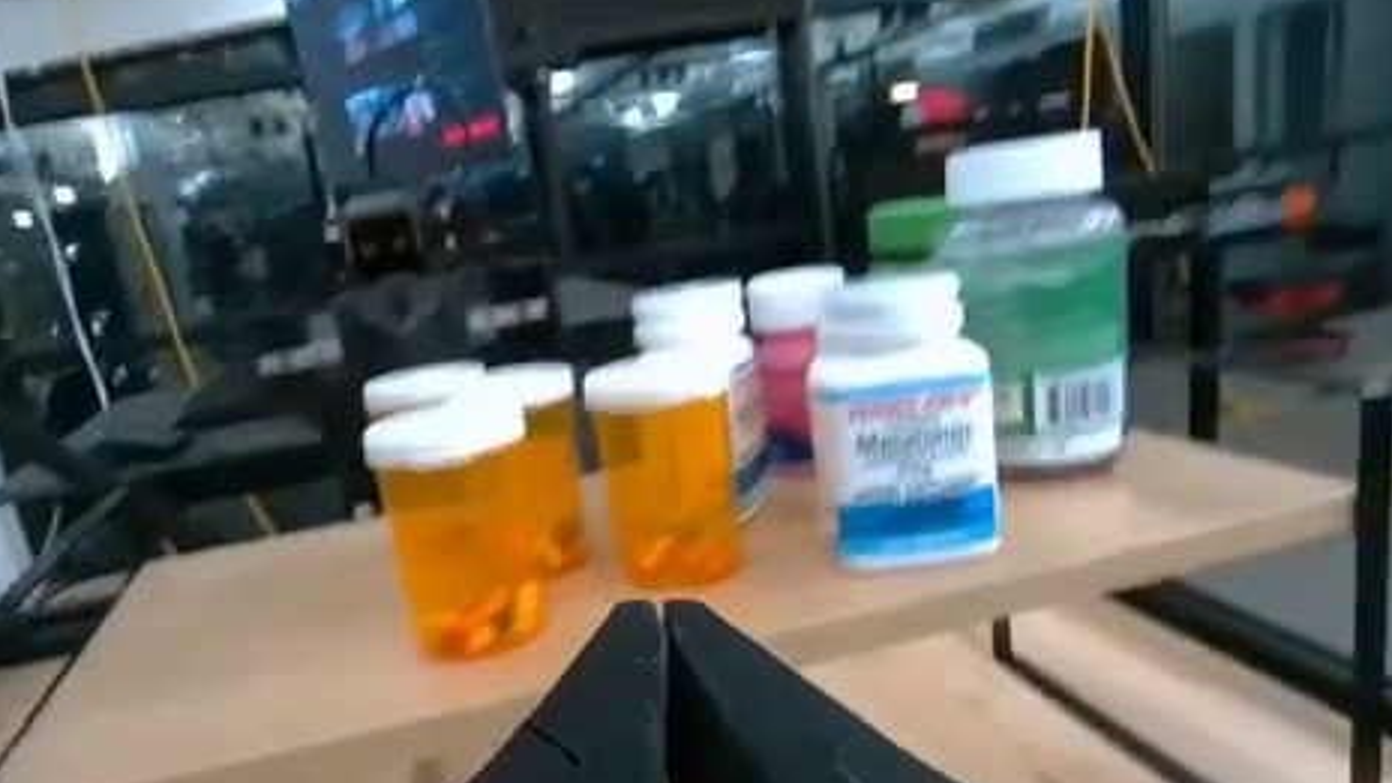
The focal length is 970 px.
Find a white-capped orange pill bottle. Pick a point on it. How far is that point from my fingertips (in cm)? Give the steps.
Where the fingertips would meet: at (677, 639), depth ≈ 10.9 cm
White-capped orange pill bottle: at (436, 451), depth ≈ 25.6 cm
Forward = object depth - fingertip depth = 25.6 - 10.9 = 14.7 cm
Right of the fingertips ≈ -4.9 cm
Down from the fingertips ≈ -2.4 cm
Straight-line distance = sqrt(forward^2 + right^2 + down^2) = sqrt(14.7^2 + (-4.9)^2 + (-2.4)^2) = 15.7 cm
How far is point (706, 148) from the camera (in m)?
3.570
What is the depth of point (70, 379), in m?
3.432
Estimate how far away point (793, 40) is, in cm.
350.2
